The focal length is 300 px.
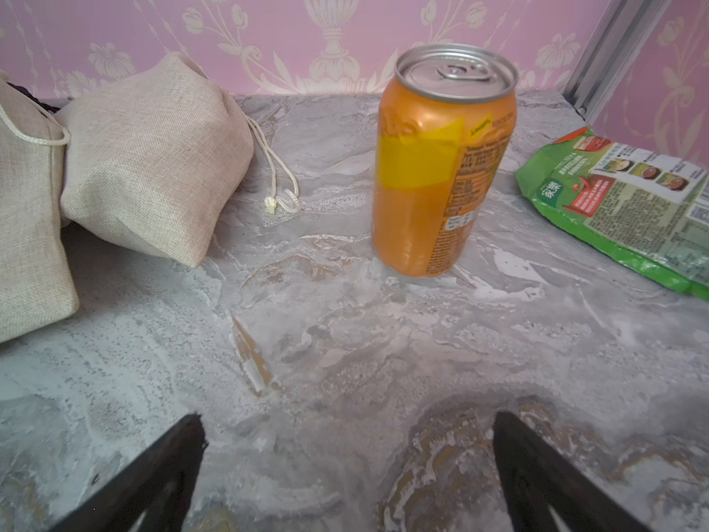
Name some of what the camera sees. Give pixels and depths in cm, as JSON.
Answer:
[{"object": "green packet", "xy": [645, 207], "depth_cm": 22.4}, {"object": "orange can", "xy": [437, 161], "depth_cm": 13.4}]

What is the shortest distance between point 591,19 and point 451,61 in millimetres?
357

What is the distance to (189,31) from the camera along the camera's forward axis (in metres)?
0.337

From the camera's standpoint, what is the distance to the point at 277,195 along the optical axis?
0.848 ft

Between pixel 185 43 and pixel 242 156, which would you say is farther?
pixel 185 43

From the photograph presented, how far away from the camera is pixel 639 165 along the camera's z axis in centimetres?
24.4

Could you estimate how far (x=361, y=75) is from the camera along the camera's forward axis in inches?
15.10

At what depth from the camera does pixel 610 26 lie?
34.0cm

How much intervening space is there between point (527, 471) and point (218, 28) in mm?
449

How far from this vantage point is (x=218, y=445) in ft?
0.498

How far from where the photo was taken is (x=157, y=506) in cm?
7.9

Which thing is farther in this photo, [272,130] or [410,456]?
[272,130]

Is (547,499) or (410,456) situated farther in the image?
(410,456)

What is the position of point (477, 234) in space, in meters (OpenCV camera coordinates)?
(0.095, -0.023, 0.235)

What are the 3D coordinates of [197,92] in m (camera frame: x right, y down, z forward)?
(-0.122, -0.125, 0.224)

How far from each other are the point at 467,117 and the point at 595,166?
210 millimetres

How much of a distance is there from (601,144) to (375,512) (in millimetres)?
323

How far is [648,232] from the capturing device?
0.215 meters
